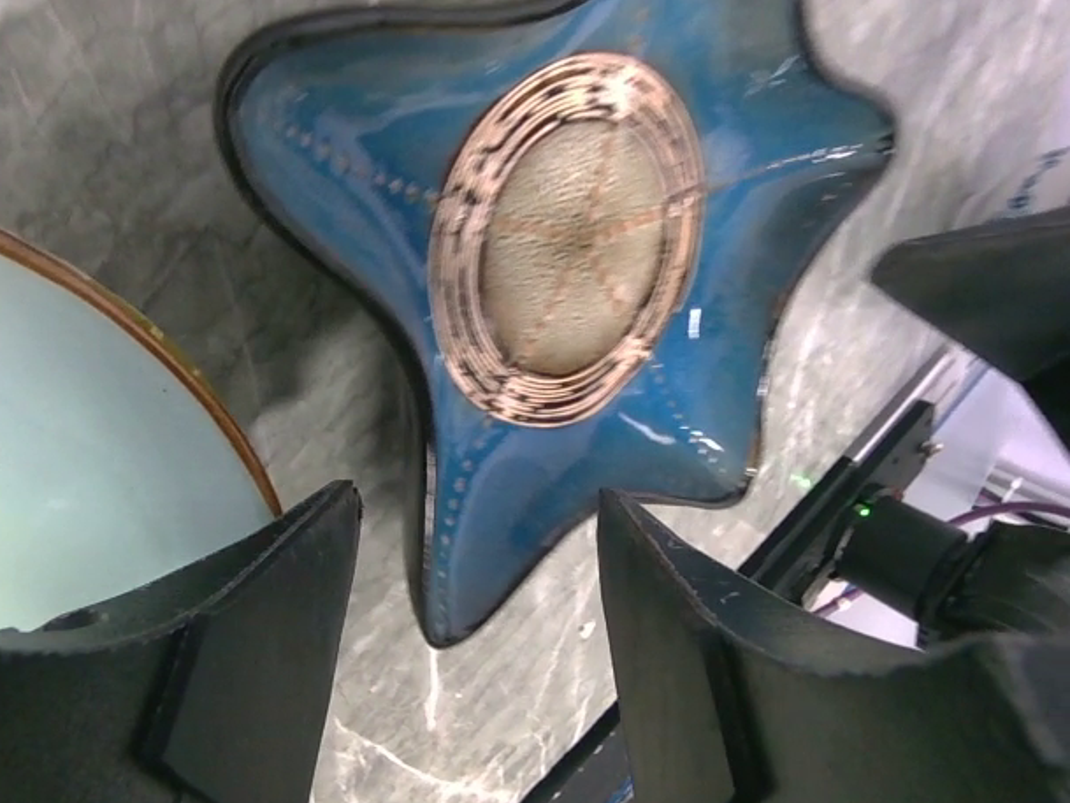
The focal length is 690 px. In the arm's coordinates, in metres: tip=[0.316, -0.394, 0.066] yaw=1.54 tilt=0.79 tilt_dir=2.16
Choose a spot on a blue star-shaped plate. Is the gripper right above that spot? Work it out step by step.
Blue star-shaped plate: at (392, 137)
Spot straight below the gripper: (436, 470)
Error right in the picture ≈ 0.002 m
Error up in the picture ≈ 0.071 m
Picture right, in the arm's axes = (cos(yaw), sin(yaw)) = (cos(1.54), sin(1.54)) = (0.031, 1.000)
Picture up, in the arm's axes = (-sin(yaw), cos(yaw)) = (-1.000, 0.031)
Move = error right × picture right + error up × picture up = 0.002 × (0.031, 1.000) + 0.071 × (-1.000, 0.031) = (-0.071, 0.004) m
Goal = tip + move = (0.316, -0.394) + (-0.071, 0.004) = (0.245, -0.390) m
Distance to move = √((-0.071)² + 0.004²) = 0.071 m
Lined up (within 0.02 m)? 0.071 ≥ 0.02, so no
